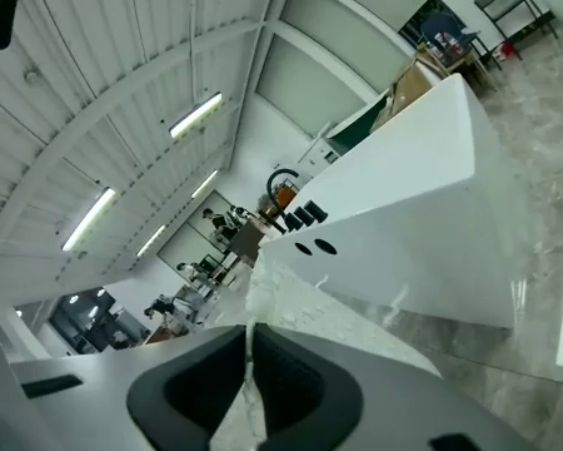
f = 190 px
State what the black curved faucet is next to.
The black knobs on the white tub
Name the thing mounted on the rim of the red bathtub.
The bathtub is white, not red; a black faucet is on it
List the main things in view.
White bathtub, black faucet, ceiling lights, people, chairs, black gripper
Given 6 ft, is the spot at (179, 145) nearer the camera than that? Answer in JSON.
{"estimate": false}
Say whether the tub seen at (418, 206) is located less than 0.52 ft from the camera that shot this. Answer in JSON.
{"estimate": false}
